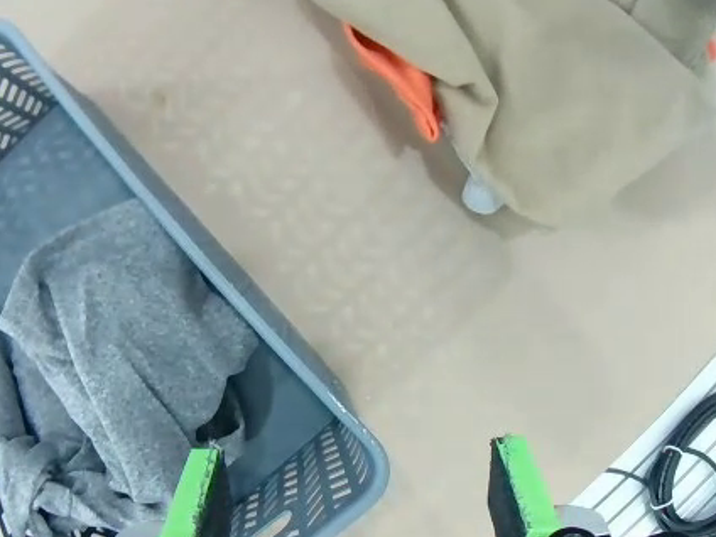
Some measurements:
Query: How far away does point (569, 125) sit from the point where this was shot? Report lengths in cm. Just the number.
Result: 32.6
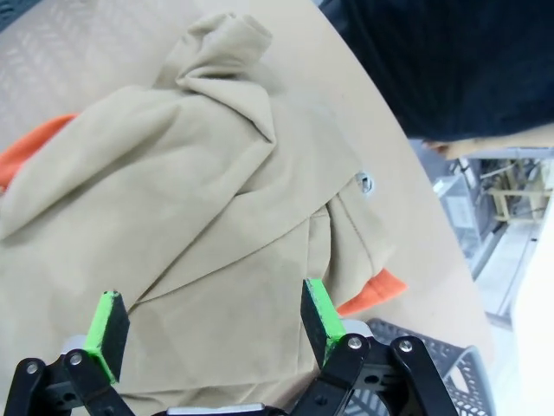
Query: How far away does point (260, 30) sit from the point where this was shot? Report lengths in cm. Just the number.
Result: 16.4
